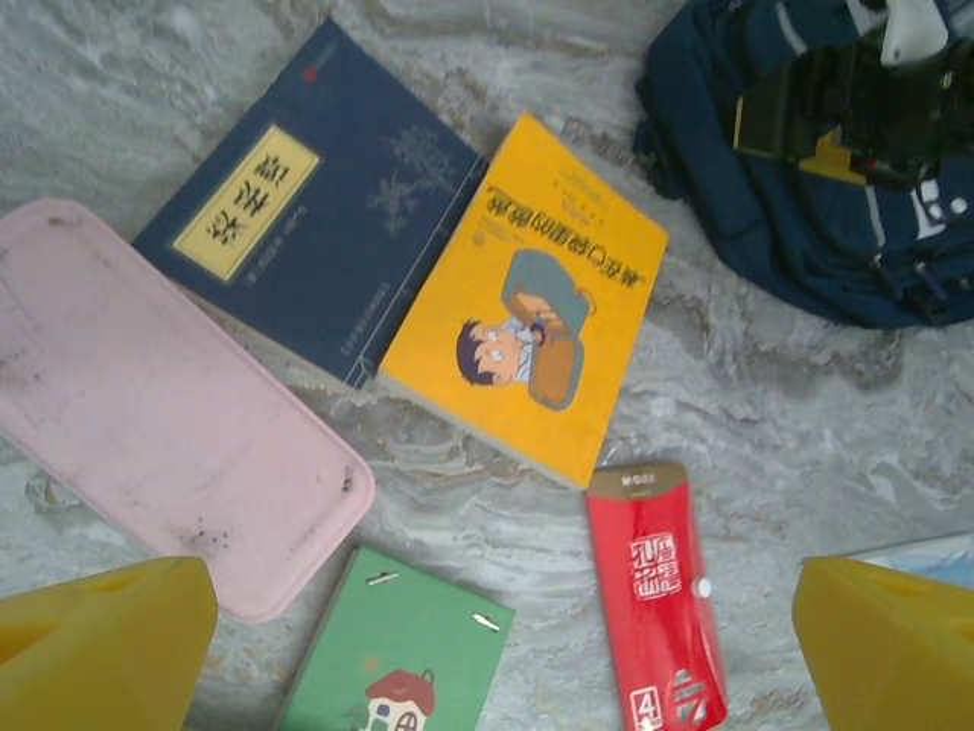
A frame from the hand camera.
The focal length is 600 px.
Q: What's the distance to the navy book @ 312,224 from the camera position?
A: 33.0 centimeters.
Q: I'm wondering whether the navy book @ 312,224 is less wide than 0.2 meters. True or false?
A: True.
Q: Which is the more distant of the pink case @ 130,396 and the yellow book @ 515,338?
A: The yellow book.
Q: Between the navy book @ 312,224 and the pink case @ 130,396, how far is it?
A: 13.1 centimeters.
